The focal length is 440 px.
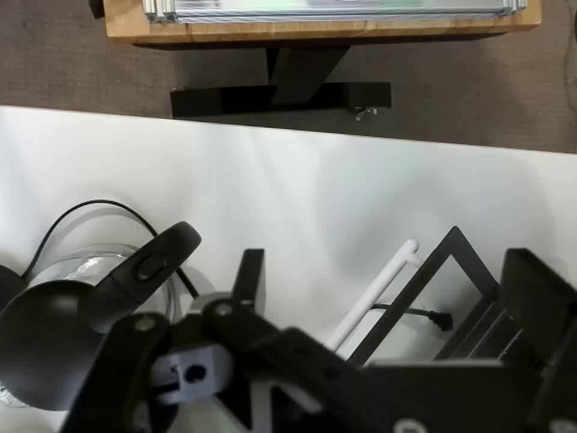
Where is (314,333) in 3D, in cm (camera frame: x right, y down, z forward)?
(3.7, 16.4, 61.5)

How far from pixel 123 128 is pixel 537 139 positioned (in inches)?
53.97

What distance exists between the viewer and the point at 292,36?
60.6 cm

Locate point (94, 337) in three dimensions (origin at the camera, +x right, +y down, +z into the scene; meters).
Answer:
(-0.170, 0.106, 0.393)

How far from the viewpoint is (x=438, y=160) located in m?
0.624

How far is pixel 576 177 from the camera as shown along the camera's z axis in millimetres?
649

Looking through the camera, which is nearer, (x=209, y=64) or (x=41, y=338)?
(x=41, y=338)

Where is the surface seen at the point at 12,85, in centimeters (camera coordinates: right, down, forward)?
(-76.9, -36.7, 125.7)

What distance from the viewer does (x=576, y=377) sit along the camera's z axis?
8.3 cm

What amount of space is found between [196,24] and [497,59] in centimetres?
118.9

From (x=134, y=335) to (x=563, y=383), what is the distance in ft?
0.295

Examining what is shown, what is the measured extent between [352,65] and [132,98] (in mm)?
666

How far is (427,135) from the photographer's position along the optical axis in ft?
4.595

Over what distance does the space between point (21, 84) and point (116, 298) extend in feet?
3.749

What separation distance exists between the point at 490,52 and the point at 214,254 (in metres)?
1.258

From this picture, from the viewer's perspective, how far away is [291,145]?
59.7 cm

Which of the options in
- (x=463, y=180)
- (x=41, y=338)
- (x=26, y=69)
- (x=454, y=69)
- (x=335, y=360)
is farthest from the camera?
(x=454, y=69)

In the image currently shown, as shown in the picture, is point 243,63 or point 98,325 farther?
point 243,63

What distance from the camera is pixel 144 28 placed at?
0.574 meters

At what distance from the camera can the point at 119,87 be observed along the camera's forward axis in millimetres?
1291

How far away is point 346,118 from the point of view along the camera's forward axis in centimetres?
135.2

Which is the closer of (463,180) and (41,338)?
(41,338)

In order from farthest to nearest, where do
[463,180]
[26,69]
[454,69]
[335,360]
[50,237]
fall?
[454,69] → [26,69] → [463,180] → [50,237] → [335,360]
